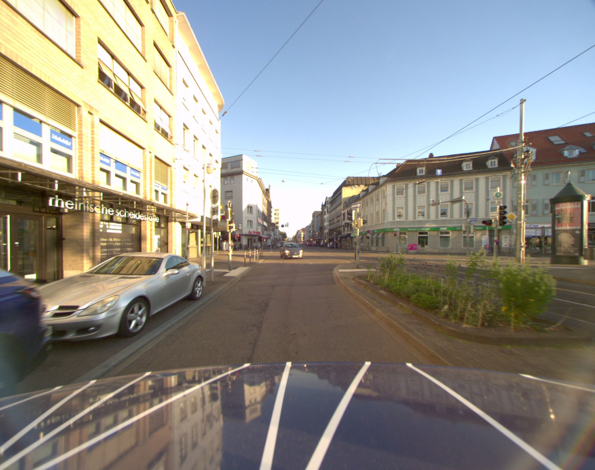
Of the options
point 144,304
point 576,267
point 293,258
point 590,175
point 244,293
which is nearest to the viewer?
point 144,304

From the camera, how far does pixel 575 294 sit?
7.39 m

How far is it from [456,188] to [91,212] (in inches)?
1593

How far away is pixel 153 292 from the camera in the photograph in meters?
4.29

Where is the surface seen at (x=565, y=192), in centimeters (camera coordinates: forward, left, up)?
(1599, -1732, 268)

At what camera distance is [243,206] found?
48531mm

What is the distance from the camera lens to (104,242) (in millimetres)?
9529

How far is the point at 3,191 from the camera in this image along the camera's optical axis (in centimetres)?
644

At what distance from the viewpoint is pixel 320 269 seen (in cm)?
1358

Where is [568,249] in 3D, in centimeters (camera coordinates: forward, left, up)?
(1559, -1727, -94)

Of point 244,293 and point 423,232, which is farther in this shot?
point 423,232

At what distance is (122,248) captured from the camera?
34.9 ft

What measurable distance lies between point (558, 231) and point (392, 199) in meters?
22.5

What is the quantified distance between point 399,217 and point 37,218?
38929 mm

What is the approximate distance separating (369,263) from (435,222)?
24.2 m

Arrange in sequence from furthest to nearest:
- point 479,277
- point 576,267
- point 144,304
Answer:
1. point 576,267
2. point 479,277
3. point 144,304

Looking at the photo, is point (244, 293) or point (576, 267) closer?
point (244, 293)

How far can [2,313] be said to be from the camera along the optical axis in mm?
1879

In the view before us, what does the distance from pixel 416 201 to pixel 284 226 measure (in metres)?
26.2

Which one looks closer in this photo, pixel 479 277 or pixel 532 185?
pixel 479 277

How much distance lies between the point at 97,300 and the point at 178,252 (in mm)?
12728

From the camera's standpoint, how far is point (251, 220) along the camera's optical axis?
169 feet

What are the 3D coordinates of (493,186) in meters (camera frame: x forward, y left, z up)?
(33.28, -26.62, 6.46)
